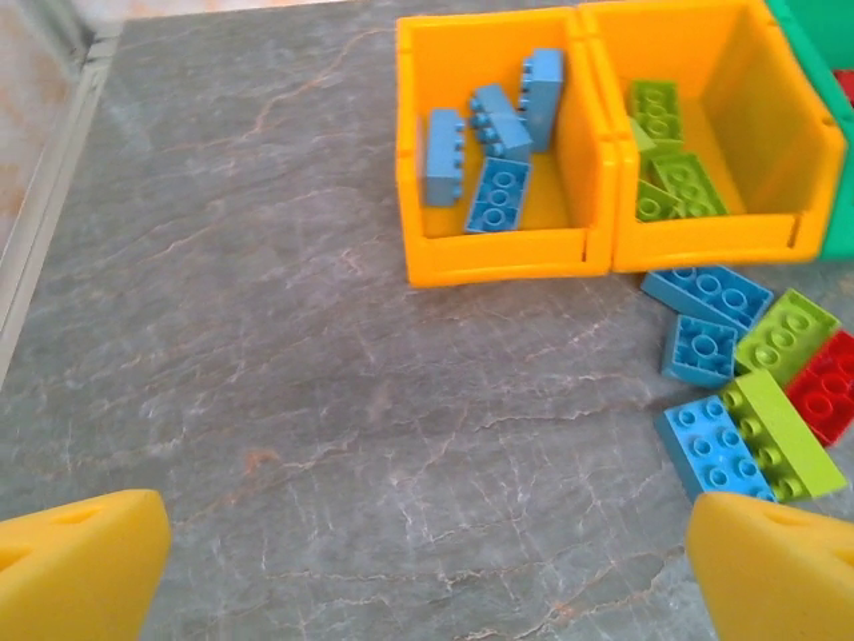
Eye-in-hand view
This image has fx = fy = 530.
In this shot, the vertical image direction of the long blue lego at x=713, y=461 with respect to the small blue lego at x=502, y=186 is down.
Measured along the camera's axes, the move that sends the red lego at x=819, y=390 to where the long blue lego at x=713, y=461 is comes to 6.4 cm to the left, 3.5 cm down and 1.2 cm back.
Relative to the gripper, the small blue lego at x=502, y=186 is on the right.
